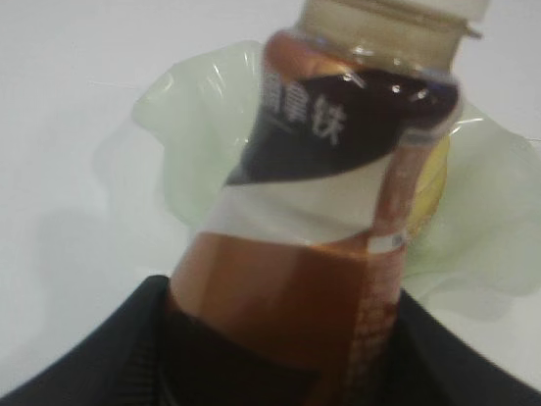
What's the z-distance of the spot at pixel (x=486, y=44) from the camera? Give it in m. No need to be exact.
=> 0.59 m
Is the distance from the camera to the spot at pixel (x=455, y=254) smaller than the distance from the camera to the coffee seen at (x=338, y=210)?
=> Nope
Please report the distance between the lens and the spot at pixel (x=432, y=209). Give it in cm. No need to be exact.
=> 24 cm
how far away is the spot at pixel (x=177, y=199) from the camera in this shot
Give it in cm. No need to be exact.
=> 26 cm
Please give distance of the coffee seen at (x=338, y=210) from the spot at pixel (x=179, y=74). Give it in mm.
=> 208 mm
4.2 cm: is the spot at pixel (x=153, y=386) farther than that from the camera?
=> Yep
